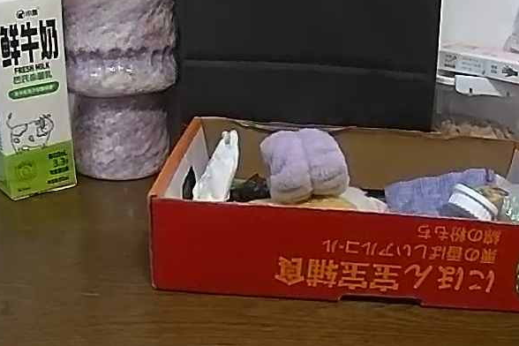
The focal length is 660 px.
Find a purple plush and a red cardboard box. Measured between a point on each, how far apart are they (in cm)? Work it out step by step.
Purple plush: pixel (305, 163), depth ≈ 44.3 cm
Red cardboard box: pixel (207, 247), depth ≈ 44.5 cm
Gap across the image ≈ 8.8 cm
Depth gap = 44.5 - 44.3 = 0.2 cm
Straight-line distance = √(gap across the image² + depth gap²) = √(8.8² + 0.2²) = 8.8 cm
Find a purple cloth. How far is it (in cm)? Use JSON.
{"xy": [418, 195], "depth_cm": 53.3}
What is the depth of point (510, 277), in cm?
42.7
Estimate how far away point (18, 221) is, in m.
0.583
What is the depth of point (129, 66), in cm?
61.3
